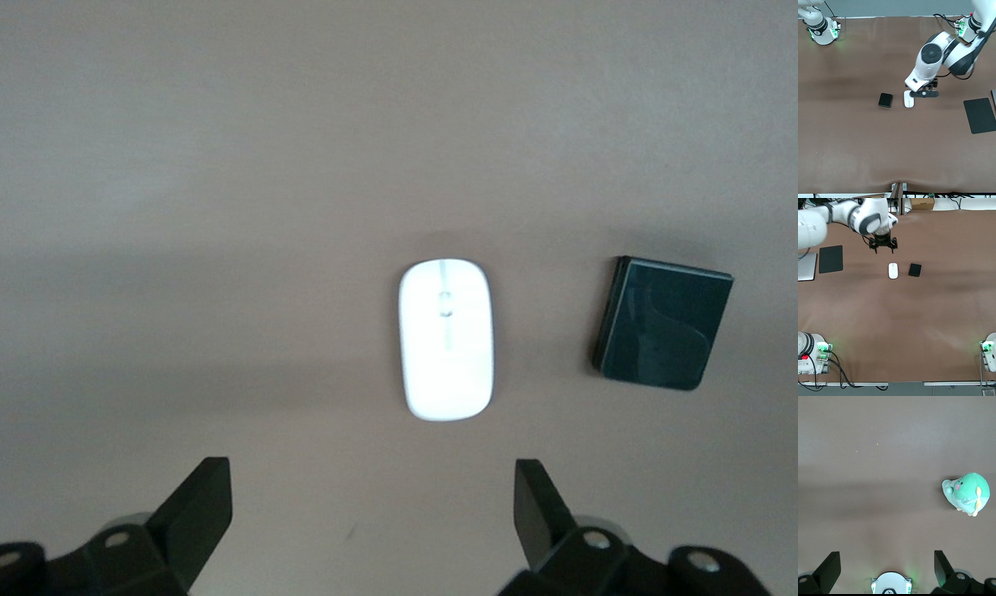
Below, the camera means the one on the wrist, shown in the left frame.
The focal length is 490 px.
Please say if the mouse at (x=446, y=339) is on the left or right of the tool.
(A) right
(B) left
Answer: (A)
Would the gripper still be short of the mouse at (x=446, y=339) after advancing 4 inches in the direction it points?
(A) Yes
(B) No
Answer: (A)
